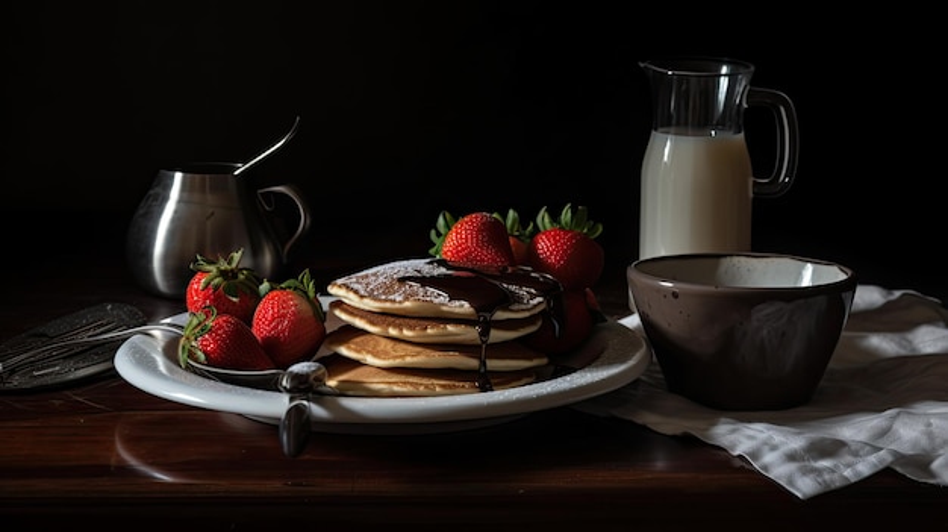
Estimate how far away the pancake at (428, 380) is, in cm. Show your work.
Edge pixels: (320, 363), (535, 380)
Real span ≈ 10.9 cm
Span in the image = √((535 - 320)² + (380 - 363)²) = 216 px
Focal length ≈ 2220 px
Distance = focal length · real span / span in the image = 2220 · 10.9 / 216 = 112.0 cm
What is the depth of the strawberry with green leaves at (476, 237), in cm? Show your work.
Edge pixels: (438, 256), (514, 256)
Real span ≈ 4.3 cm
Span in the image = 514 - 438 = 76 px
Distance = focal length · real span / span in the image = 2220 · 4.3 / 76 = 125.6 cm
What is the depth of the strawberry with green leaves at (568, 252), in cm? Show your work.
Edge pixels: (568, 204), (568, 289)
Real span ≈ 4.9 cm
Span in the image = 289 - 204 = 85 px
Distance = focal length · real span / span in the image = 2220 · 4.9 / 85 = 128.0 cm
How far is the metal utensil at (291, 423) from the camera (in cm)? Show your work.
Edge pixels: (192, 361), (299, 454)
Real span ≈ 6.9 cm
Span in the image = √((299 - 192)² + (454 - 361)²) = 142 px
Distance = focal length · real span / span in the image = 2220 · 6.9 / 142 = 107.9 cm
